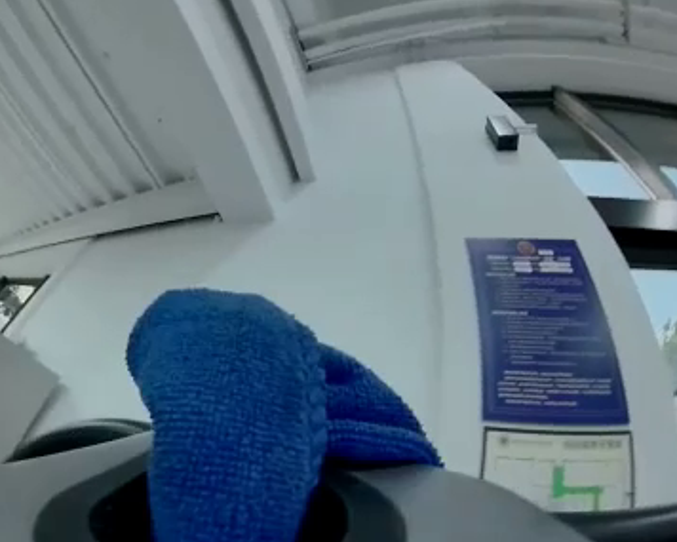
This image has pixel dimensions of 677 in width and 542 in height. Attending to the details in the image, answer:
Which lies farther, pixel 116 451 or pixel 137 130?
pixel 137 130

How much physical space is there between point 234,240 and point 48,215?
6.770 ft

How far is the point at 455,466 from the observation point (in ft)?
1.411

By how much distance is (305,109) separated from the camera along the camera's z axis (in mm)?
1113

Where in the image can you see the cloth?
(244,459)

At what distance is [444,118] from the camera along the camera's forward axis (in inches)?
53.94

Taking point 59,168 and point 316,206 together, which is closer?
point 316,206

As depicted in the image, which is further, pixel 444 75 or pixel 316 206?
pixel 444 75

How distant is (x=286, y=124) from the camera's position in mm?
1044

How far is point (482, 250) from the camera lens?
29.19 inches

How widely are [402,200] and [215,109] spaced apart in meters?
0.654

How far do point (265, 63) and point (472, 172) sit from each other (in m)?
0.797

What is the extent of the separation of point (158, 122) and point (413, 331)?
1293 millimetres

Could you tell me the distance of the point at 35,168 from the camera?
120.4cm

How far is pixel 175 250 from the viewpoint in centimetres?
104.9

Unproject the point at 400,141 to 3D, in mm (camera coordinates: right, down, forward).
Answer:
(296, -568, 1293)

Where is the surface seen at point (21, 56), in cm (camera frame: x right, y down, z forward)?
(-143.2, -116.4, 66.0)

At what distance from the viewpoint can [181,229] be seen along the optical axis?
116.9cm
